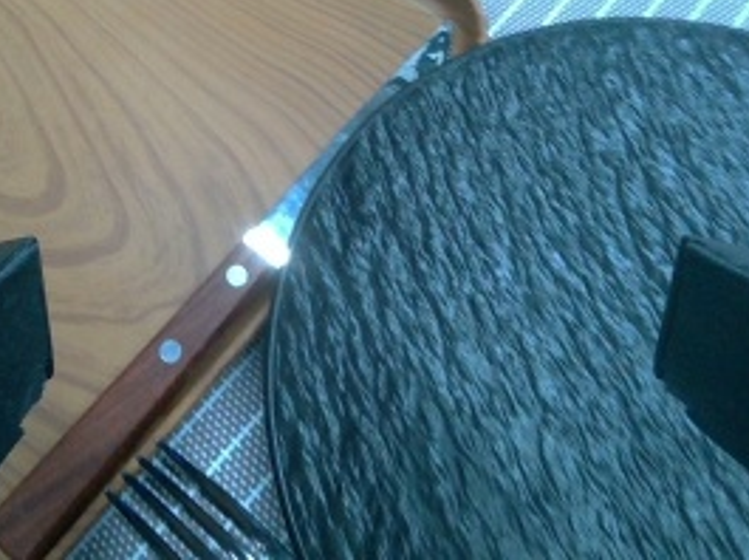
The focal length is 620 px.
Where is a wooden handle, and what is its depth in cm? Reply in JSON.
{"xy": [80, 468], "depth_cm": 15.7}
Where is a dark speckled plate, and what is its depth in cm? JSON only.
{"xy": [481, 436], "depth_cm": 14.6}
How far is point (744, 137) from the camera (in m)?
0.17
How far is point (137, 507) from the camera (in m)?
0.16
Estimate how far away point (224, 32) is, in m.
0.22
